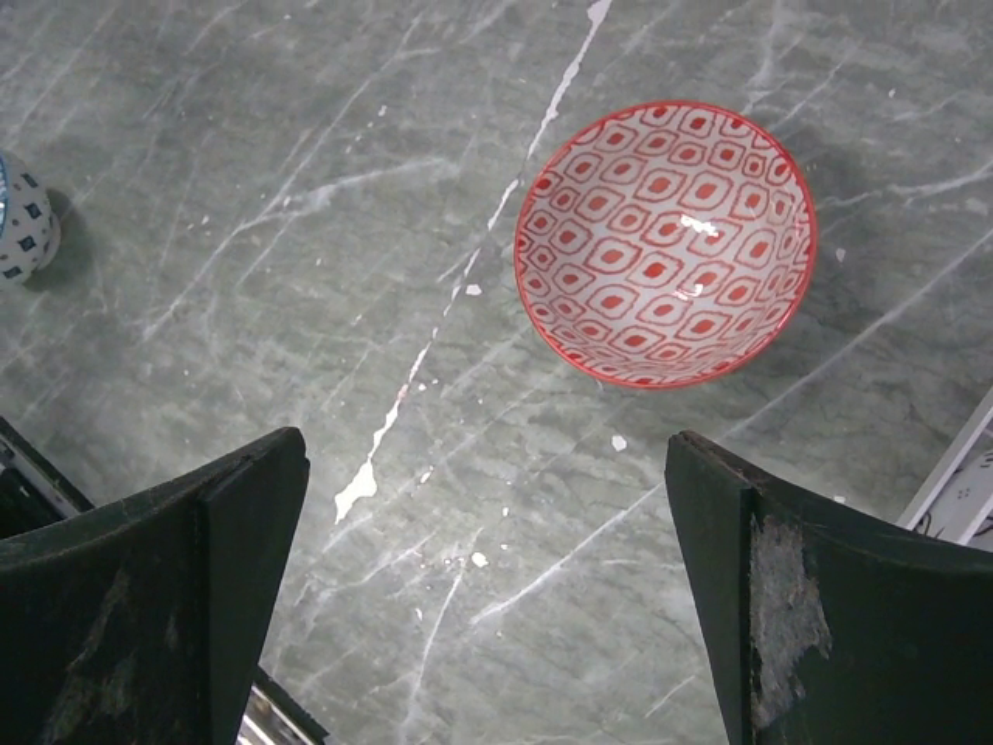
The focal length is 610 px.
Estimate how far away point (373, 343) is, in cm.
34.9
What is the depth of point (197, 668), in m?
0.094
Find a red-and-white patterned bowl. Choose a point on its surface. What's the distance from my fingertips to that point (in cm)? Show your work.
Where the fingertips would meet: at (495, 437), depth ≈ 14.9 cm
Red-and-white patterned bowl: at (667, 244), depth ≈ 28.7 cm
Forward = object depth − fingertip depth = 28.7 − 14.9 = 13.8 cm
Right of the fingertips ≈ 7.8 cm
Down from the fingertips ≈ -7.5 cm
Straight-line distance = √(forward² + right² + down²) = √(13.8² + 7.8² + (-7.5)²) = 17.5 cm
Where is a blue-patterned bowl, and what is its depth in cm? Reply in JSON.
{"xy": [28, 224], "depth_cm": 41.7}
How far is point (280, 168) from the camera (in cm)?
38.5
